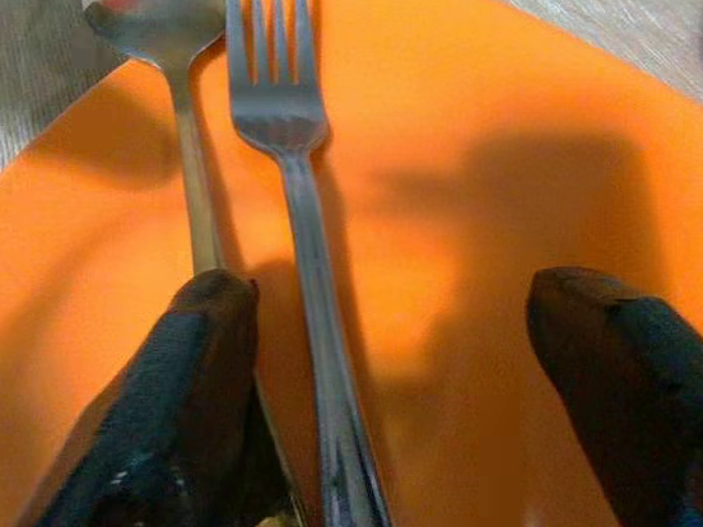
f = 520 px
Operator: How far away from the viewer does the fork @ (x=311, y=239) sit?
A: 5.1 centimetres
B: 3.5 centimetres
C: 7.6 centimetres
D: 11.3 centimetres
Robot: D
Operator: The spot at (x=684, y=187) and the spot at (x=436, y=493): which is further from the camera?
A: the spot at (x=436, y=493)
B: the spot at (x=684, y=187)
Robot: B
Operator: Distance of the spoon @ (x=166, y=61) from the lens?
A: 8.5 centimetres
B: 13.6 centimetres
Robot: B
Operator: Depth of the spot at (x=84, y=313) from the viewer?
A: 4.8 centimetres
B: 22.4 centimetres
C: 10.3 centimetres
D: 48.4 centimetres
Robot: C
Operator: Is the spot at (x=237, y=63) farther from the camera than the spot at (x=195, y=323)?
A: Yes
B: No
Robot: A
